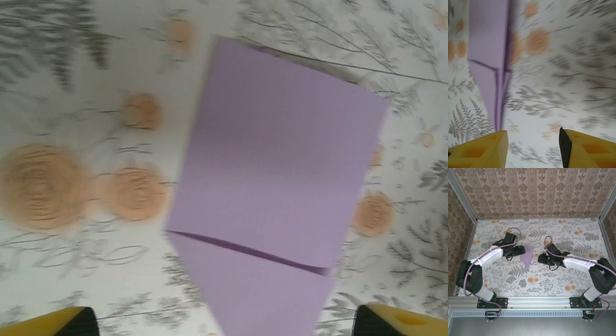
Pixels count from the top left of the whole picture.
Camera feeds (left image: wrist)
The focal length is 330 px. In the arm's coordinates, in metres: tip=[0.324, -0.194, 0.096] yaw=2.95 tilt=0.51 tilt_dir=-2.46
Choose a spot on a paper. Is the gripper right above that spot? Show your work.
Paper: at (275, 192)
Spot straight below the gripper: (170, 258)
Offset right in the image ≈ 0.060 m
Offset up in the image ≈ 0.032 m
Image right, in the arm's axes = (cos(yaw), sin(yaw)) = (cos(2.95), sin(2.95)) = (-0.982, 0.190)
Image up, in the arm's axes = (-sin(yaw), cos(yaw)) = (-0.190, -0.982)
Move = offset right × image right + offset up × image up = 0.060 × (-0.982, 0.190) + 0.032 × (-0.190, -0.982) = (-0.065, -0.020) m
Goal = tip + move = (0.324, -0.194) + (-0.065, -0.020) = (0.259, -0.214) m
Length of the move = √((-0.065)² + (-0.020)²) = 0.068 m
Lined up (within 0.02 m)? 0.068 ≥ 0.02, so no
